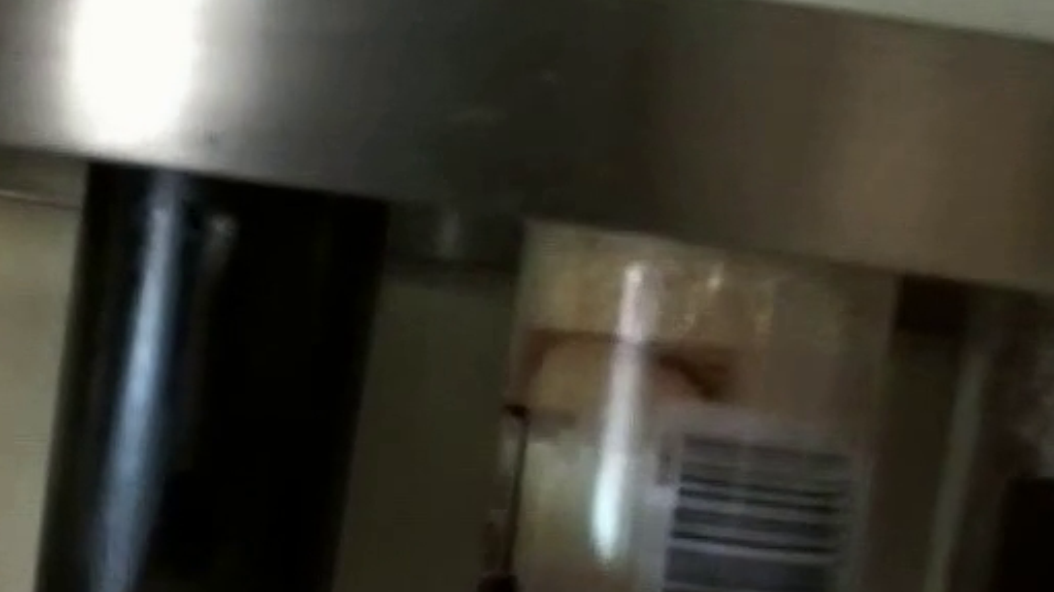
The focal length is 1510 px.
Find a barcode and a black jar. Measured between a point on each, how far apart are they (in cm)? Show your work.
Barcode: pixel (745, 529), depth ~ 16.4 cm
Black jar: pixel (219, 444), depth ~ 18.6 cm
Gap in the image plane ~ 5.9 cm
Depth gap = 18.6 - 16.4 = 2.2 cm
Straight-line distance = sqrt(gap in the image plane**2 + depth gap**2) = sqrt(5.9**2 + 2.2**2) = 6.3 cm
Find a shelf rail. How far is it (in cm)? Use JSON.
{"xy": [312, 54], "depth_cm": 14.7}
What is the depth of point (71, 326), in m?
0.194
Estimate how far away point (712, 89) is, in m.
0.150
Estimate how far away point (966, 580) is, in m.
0.197
